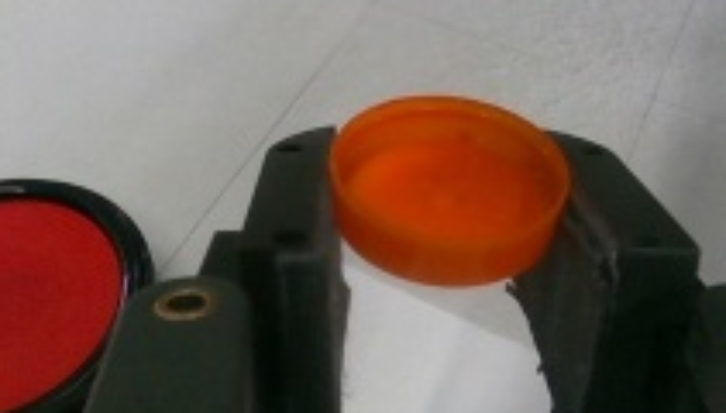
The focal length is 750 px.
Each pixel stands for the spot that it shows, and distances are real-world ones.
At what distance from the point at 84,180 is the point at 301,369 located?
5.52 inches

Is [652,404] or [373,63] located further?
[373,63]

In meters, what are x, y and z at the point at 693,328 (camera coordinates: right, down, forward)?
(0.034, 0.012, 0.075)

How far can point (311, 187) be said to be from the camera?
8.8cm

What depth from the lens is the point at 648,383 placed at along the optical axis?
0.082 m

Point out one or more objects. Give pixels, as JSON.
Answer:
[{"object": "orange cap", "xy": [445, 191]}]

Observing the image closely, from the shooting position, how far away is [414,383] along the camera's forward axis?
165 millimetres

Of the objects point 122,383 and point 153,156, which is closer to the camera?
point 122,383

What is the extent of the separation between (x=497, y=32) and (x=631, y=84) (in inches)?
1.76

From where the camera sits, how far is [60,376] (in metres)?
0.152

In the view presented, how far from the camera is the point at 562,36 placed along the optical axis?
239 millimetres

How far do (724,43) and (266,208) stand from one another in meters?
0.205

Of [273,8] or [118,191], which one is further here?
[273,8]

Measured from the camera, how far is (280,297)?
7.9 centimetres

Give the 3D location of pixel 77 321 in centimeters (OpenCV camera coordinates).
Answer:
(-6.1, 2.5, 16.0)

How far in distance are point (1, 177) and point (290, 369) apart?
152 mm

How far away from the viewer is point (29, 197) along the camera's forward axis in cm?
18.1

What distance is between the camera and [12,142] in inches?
8.21
